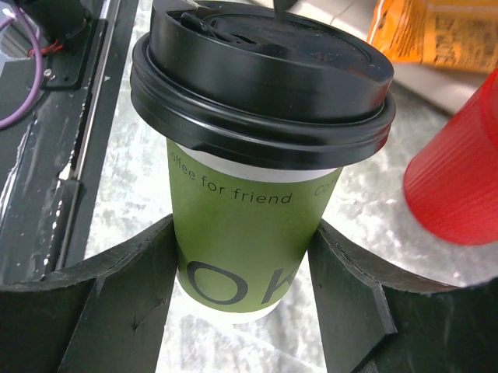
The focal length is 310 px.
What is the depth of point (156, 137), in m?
0.35
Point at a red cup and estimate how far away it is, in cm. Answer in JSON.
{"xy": [450, 182], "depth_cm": 22.9}
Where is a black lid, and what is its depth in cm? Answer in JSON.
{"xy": [244, 87], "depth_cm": 7.2}
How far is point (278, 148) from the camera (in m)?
0.07
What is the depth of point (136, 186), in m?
0.33
